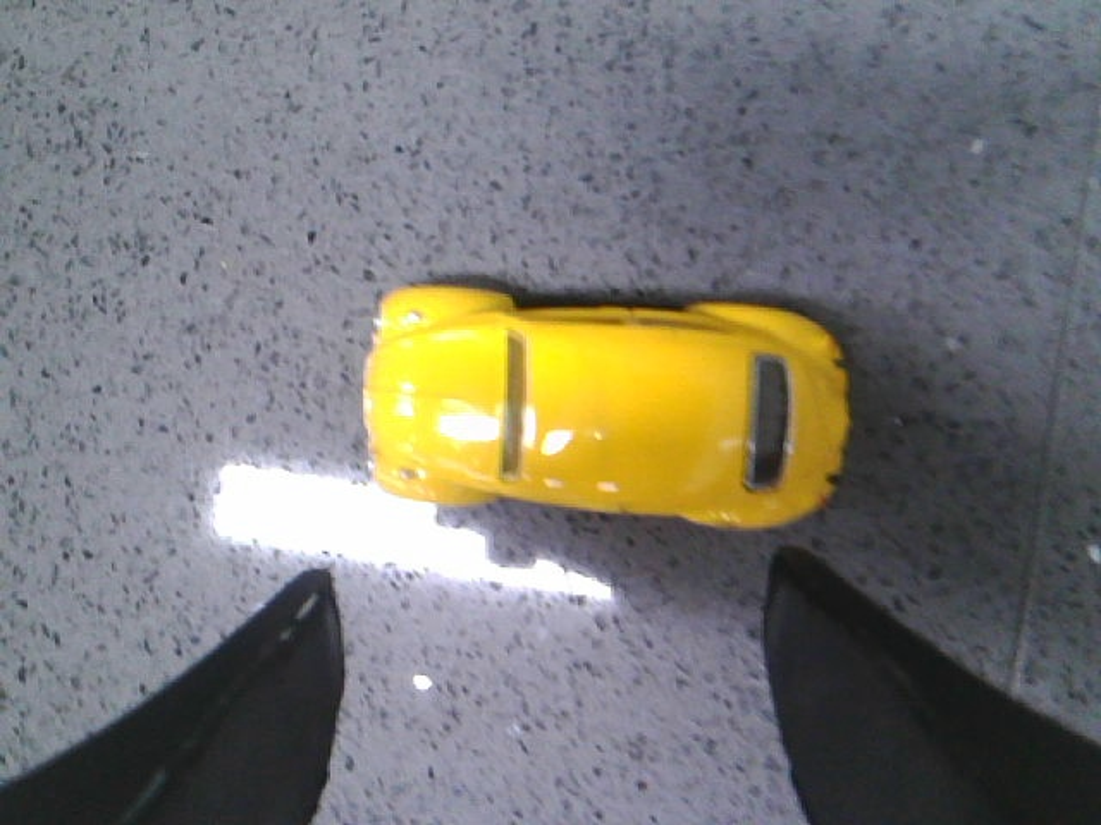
Question: Ignore everything else; how wide is the yellow beetle at x=706, y=411? Round it.
Answer: about 0.04 metres

Question: What's the overall length of the yellow beetle at x=706, y=411? Round it.
Answer: about 0.10 metres

Question: Guess how far the yellow beetle at x=706, y=411 is from the lens. Round it.
Answer: about 0.16 metres

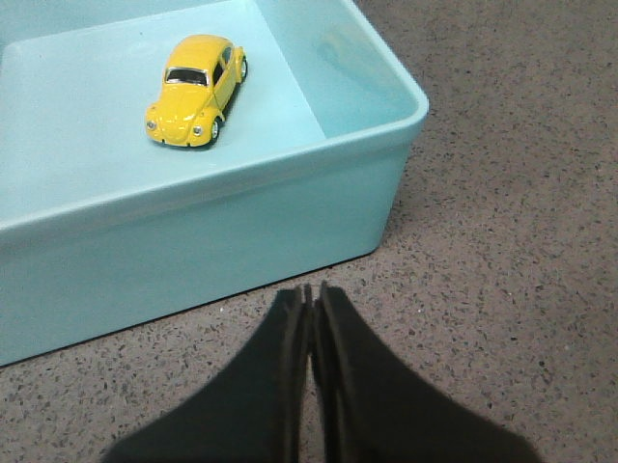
Question: Guess how far the yellow beetle at x=205, y=68 is from the lens. Round it.
Answer: about 0.31 metres

